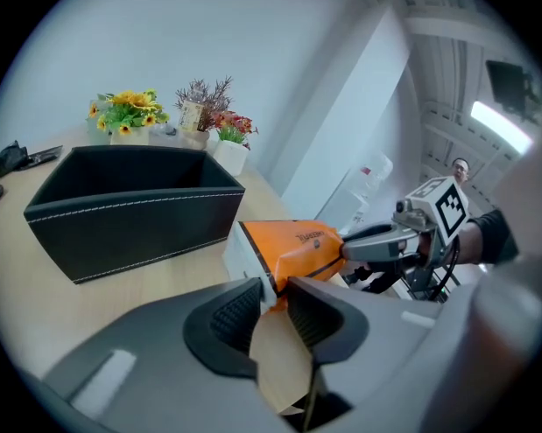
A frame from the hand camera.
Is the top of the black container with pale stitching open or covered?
Open
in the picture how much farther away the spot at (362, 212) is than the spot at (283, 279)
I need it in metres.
1.094
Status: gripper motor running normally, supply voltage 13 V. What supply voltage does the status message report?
13 V
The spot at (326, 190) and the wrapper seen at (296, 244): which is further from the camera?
spot at (326, 190)
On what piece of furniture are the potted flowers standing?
On a table
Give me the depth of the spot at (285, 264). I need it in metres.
0.109
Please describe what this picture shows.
A wide-angle view from a gripper shows a tabletop with a dark stitched container, an orange and white package near the gripper's jaws, potted flowers, and a person in the background.
